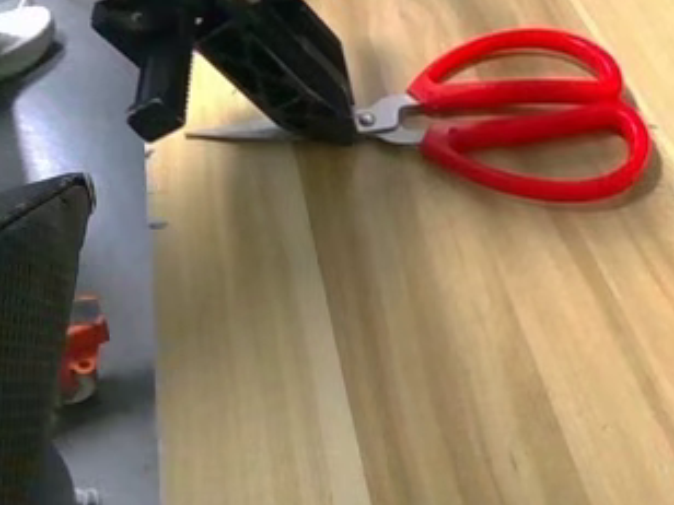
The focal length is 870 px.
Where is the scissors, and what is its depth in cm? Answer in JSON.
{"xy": [589, 101], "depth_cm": 32.2}
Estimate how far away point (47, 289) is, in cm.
8.9
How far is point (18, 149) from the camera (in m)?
1.26
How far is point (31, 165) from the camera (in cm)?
124.3
